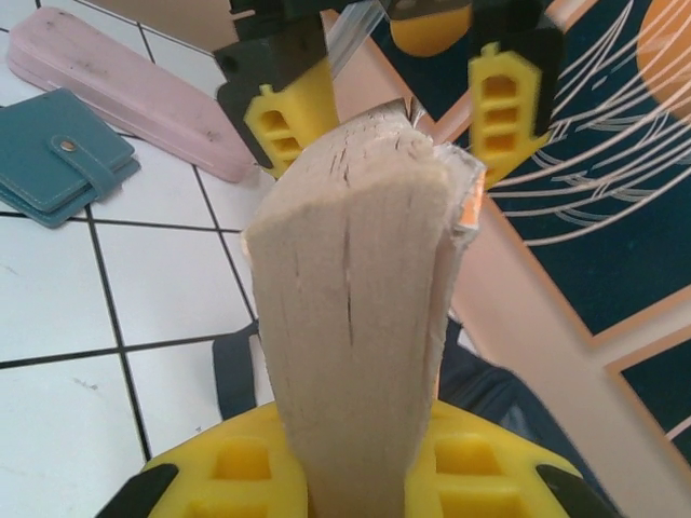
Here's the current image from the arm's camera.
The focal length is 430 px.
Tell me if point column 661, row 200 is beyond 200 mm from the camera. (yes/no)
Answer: yes
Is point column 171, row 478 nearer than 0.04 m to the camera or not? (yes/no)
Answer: no
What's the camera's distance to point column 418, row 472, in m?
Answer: Estimated at 0.062 m.
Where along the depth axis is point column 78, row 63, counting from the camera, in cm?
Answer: Roughly 33.3 cm.
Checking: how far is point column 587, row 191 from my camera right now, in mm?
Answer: I'd say 480 mm.
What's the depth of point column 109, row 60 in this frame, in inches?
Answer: The camera is 14.2 in from point column 109, row 60.
